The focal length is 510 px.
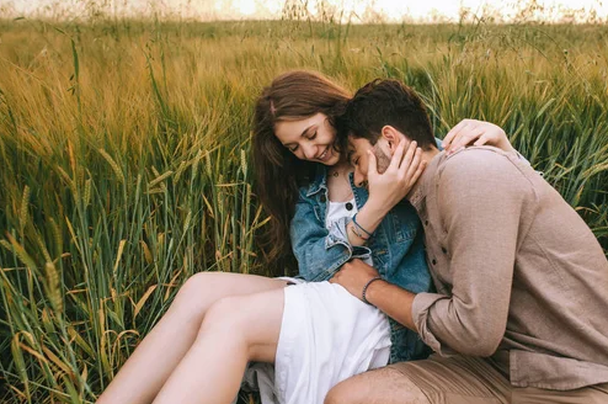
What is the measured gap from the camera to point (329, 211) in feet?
6.50

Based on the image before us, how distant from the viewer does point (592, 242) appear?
137cm

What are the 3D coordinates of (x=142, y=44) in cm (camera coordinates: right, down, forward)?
(-76, -74, 240)

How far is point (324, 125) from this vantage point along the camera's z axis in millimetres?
1881

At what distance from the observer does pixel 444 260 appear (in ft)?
5.14

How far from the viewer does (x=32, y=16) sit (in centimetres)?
323

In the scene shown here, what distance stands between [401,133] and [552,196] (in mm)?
497

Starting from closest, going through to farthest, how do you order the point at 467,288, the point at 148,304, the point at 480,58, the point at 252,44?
the point at 467,288 → the point at 148,304 → the point at 480,58 → the point at 252,44

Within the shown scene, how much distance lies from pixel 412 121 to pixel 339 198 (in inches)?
18.6

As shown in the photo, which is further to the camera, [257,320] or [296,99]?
[296,99]

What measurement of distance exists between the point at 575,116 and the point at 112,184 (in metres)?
1.87

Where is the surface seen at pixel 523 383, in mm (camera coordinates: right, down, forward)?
(603, 498, 1409)

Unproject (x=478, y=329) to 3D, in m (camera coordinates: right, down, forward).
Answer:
(0.43, 0.32, 1.28)

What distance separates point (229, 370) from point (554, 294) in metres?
0.89

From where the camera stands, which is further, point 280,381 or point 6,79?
point 6,79

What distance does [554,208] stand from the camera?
135 cm

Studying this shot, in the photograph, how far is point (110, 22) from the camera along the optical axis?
3583 millimetres

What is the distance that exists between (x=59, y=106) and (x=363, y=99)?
105 centimetres

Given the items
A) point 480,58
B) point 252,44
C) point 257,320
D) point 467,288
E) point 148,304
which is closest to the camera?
point 467,288

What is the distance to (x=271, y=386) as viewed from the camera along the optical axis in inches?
66.5

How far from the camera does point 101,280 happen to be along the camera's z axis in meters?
1.63

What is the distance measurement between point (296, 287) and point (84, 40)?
2.24 m
